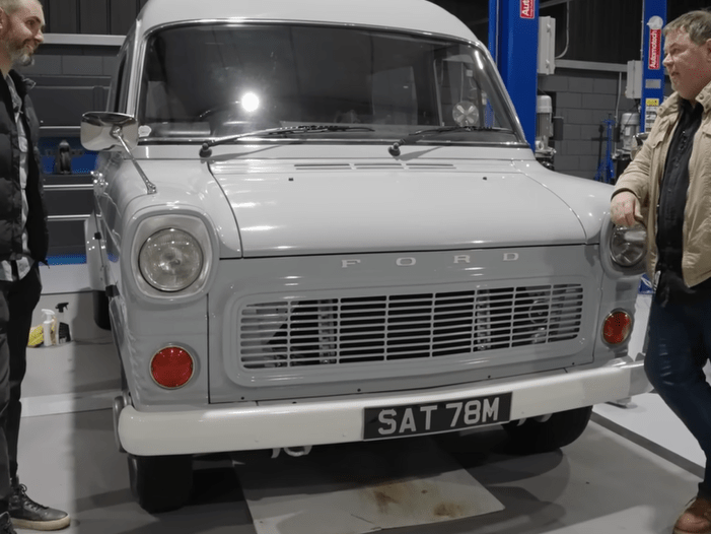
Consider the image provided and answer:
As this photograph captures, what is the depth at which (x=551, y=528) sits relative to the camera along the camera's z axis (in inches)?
117

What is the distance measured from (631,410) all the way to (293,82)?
259 cm

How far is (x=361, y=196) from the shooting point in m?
2.75

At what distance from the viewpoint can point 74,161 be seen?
9741mm

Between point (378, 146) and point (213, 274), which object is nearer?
point (213, 274)

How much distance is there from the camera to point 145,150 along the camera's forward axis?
3107mm

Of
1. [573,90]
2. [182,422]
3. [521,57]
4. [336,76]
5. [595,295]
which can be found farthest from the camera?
[573,90]

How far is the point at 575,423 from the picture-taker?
355 cm

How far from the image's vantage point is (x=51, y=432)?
3876 millimetres

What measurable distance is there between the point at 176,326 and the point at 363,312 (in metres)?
0.62

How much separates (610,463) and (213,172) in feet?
7.41

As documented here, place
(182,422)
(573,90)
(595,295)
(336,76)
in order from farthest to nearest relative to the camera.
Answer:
1. (573,90)
2. (336,76)
3. (595,295)
4. (182,422)

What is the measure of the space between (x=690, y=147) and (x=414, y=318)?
3.84 ft

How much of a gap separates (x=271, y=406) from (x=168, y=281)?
518 millimetres

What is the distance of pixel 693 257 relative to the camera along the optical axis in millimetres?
2658

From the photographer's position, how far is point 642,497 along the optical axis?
10.6 feet

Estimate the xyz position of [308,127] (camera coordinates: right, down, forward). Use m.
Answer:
(-0.20, -0.59, 3.22)

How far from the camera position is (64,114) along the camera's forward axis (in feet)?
31.0

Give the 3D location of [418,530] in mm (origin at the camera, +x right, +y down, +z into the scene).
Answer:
(241, 1010, 2932)

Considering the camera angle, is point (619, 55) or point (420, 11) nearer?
point (420, 11)

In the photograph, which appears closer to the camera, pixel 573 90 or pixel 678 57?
pixel 678 57

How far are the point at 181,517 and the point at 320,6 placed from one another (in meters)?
2.37

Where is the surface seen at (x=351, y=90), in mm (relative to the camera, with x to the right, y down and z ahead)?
(-19, -803, 3489)
